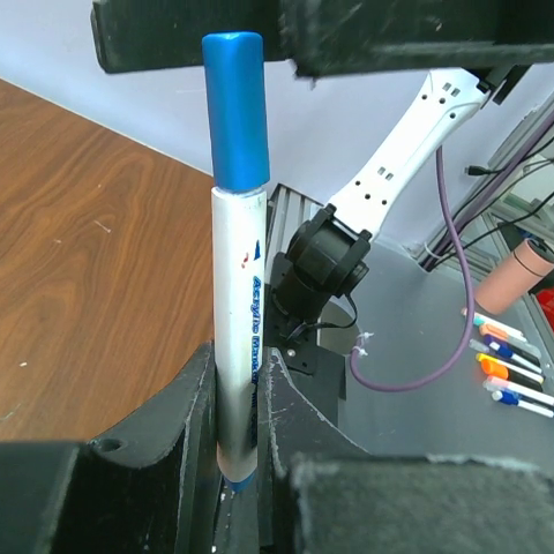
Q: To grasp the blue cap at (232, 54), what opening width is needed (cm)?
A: It's about 1.2 centimeters across.
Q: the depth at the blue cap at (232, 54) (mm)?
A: It's 87 millimeters away.
